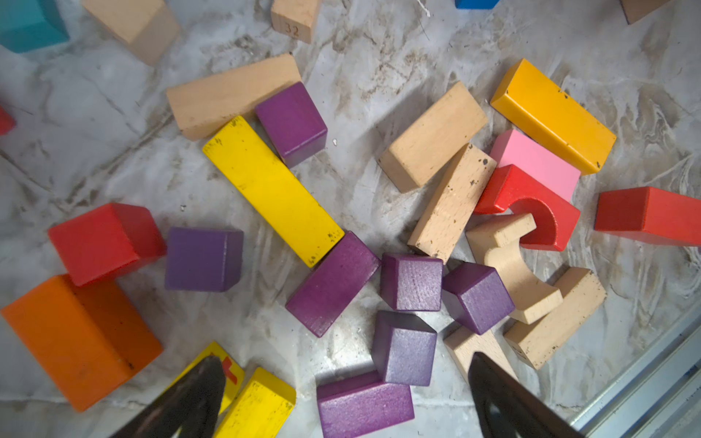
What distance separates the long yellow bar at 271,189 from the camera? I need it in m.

Depth: 0.14 meters.

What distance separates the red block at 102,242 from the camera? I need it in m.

Depth: 0.12 meters.

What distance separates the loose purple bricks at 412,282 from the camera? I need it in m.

Depth: 0.14 meters.

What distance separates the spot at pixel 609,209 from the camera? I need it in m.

Depth: 0.18 meters.

